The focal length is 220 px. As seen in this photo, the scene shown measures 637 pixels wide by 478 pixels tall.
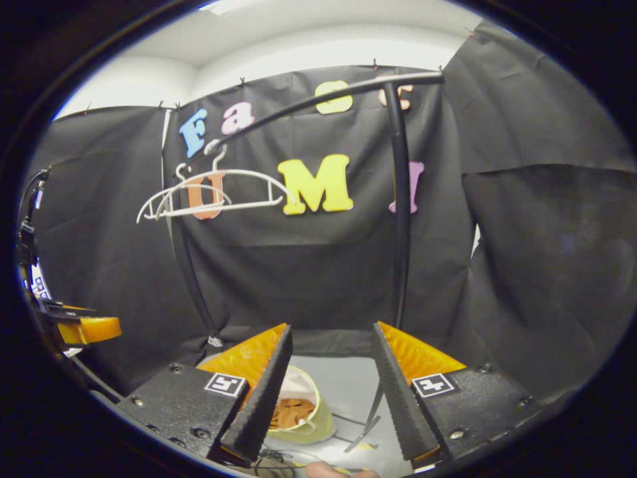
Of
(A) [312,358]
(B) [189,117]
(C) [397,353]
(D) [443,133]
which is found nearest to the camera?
(C) [397,353]

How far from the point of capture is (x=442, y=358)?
85 mm

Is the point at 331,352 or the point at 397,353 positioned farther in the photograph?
the point at 331,352

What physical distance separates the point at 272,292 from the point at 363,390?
2.863 feet

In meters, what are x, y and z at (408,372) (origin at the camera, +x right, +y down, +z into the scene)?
(0.043, 0.075, 0.079)

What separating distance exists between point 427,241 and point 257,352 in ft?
3.472

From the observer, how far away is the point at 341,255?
108.3 cm

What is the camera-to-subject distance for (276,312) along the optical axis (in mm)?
1235

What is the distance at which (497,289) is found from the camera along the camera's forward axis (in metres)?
0.606

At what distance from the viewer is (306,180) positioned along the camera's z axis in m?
0.997

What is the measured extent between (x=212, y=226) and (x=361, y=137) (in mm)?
943

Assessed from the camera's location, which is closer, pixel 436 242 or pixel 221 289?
pixel 436 242

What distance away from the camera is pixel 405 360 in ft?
0.298

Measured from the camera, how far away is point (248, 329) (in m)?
1.250

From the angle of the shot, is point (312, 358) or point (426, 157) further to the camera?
point (312, 358)

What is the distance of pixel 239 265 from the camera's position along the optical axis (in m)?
1.135

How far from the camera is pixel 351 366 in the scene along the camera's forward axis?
1.168 metres

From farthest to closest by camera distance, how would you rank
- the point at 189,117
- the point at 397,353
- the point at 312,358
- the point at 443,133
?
the point at 312,358
the point at 189,117
the point at 443,133
the point at 397,353

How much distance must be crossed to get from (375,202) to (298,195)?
0.374 meters

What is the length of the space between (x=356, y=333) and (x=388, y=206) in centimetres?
92.4

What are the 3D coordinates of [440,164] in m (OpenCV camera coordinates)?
(0.596, -0.426, 0.868)

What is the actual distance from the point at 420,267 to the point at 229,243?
1044 millimetres

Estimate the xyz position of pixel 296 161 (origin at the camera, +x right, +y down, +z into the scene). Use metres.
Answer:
(-0.113, -0.430, 0.982)
